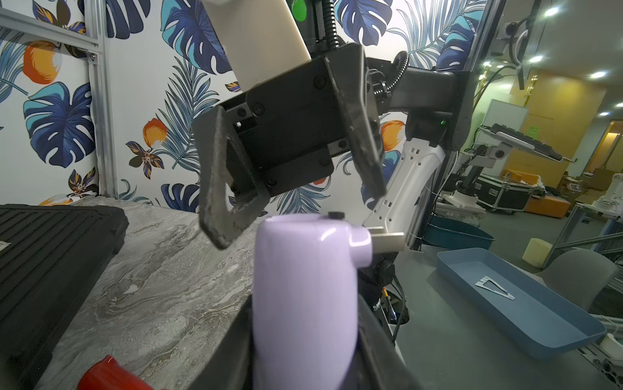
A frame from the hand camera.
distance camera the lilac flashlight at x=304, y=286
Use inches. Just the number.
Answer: 2.6
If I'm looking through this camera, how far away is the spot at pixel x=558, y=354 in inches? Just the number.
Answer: 16.1
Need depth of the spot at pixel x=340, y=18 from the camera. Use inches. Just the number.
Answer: 22.6
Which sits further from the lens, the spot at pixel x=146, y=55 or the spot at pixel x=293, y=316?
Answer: spot at pixel x=146, y=55
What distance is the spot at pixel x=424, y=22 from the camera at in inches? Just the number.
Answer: 22.7
